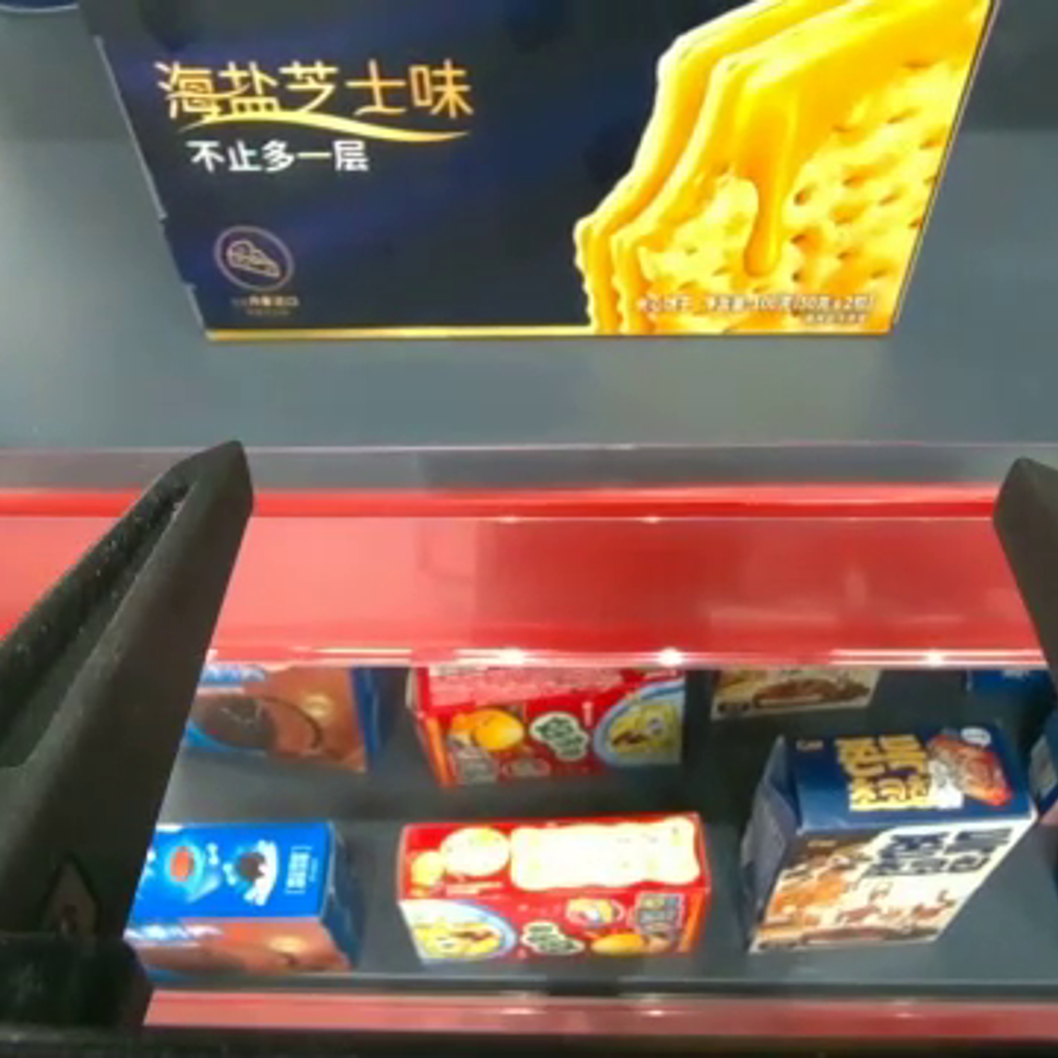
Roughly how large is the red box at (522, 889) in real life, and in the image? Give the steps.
True span ≈ 14.7 cm
Edges: (398, 894), (706, 882)
Span in pixels = √((706 − 398)² + (894 − 882)²) = 308 px
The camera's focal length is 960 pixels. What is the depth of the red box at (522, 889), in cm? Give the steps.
Distance = focal length × true span / span in pixels = 960 × 14.7 / 308 = 45.8 cm
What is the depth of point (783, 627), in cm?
21.0
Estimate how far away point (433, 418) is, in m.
0.20
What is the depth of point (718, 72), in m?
0.17
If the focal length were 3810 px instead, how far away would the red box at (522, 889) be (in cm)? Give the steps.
Distance = focal length × true span / span in pixels = 3810 × 14.7 / 308 = 181.8 cm
